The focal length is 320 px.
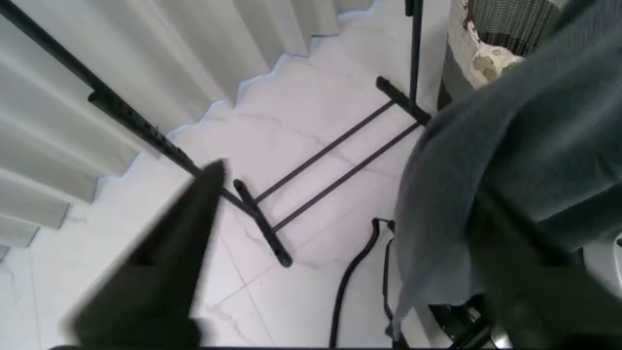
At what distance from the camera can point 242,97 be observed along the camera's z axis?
1473 millimetres

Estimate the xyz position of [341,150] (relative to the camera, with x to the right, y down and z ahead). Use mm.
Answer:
(127, -99, 1231)

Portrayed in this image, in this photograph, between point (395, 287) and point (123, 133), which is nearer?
point (395, 287)

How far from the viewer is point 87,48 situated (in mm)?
1039

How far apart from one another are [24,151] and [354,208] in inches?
47.71

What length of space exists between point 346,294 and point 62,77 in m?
1.17

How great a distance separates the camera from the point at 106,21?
1001 millimetres

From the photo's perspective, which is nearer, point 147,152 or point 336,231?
point 336,231

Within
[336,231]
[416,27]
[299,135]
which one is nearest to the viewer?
[416,27]

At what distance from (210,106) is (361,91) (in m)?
0.70

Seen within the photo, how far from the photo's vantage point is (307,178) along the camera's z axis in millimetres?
1217

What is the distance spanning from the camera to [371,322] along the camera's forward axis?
0.96 metres

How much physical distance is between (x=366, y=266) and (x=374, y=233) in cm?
11.2

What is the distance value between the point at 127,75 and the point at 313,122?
72.5 cm

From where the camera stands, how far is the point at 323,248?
109.0cm

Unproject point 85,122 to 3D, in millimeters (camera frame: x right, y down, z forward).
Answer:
(-865, -204, 1214)

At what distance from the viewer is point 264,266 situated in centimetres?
111.1

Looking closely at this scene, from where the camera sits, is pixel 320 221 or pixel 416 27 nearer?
pixel 416 27

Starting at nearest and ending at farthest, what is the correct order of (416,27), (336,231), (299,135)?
1. (416,27)
2. (336,231)
3. (299,135)

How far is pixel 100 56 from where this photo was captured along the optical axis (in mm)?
1078

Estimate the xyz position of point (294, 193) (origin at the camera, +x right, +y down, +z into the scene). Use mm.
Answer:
(-52, 69, 1202)

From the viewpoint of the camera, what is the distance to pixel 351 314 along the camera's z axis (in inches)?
38.71

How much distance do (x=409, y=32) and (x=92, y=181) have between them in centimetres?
156.7
